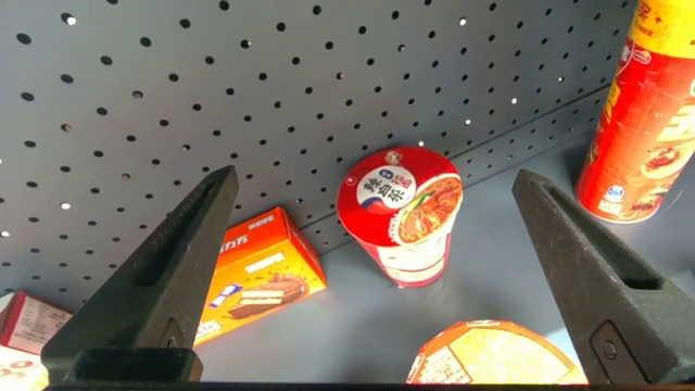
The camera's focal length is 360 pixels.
1. Depth-wise, which is further back, the surface at x=460, y=57 or the surface at x=267, y=78? Tell me briefly.
The surface at x=460, y=57 is the more distant one.
2. Depth check: which is nearer the camera, the surface at x=320, y=134 or the surface at x=187, y=294? Tell me briefly.
The surface at x=187, y=294 is in front.
3. does the surface at x=92, y=252 exceed 670 mm in distance from the camera
Nope
4. What's the distance from my viewpoint to the surface at x=281, y=282? Report lengths in millimeters. Tell me briefly.
That's 334 mm.
5. Let me know the depth of the surface at x=55, y=232. Report lengths in millimeters. Tell me briefly.
About 266 mm from the camera.
6. Distance, the surface at x=460, y=57 to the surface at x=92, y=252? Report lengths in millimeters. Tell me briefly.
That's roughly 341 mm.
